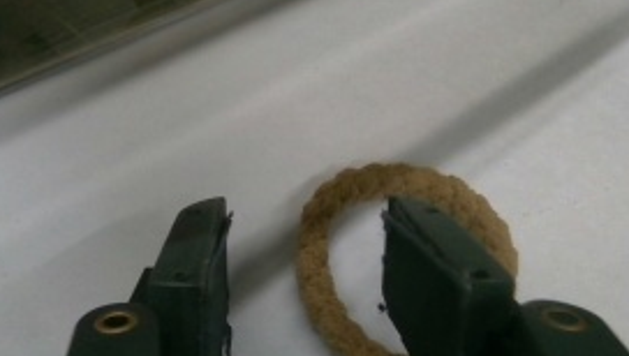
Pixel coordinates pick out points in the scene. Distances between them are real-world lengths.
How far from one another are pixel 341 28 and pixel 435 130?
0.045 metres

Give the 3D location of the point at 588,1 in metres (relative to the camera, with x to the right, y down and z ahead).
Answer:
(0.095, -0.061, 0.192)

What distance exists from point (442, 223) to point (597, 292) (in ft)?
0.228

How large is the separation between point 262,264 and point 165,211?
0.028 metres

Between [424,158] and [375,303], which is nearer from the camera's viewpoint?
[375,303]

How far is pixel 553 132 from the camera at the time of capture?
0.517 feet

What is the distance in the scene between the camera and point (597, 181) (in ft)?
0.497

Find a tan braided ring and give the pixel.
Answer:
(324, 283)

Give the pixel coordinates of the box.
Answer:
(52, 3)

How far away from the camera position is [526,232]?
5.45 inches

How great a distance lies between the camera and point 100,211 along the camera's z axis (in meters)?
0.118

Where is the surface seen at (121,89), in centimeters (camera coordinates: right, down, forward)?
(-5.4, -2.5, 13.7)

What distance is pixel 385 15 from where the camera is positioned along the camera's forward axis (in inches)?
6.70

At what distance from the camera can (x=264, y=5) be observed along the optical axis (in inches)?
6.41

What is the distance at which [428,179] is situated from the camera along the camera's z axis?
0.132 meters

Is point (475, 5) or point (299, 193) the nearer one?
point (299, 193)

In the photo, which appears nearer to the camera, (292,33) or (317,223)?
(317,223)

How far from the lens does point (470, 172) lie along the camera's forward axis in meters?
0.145
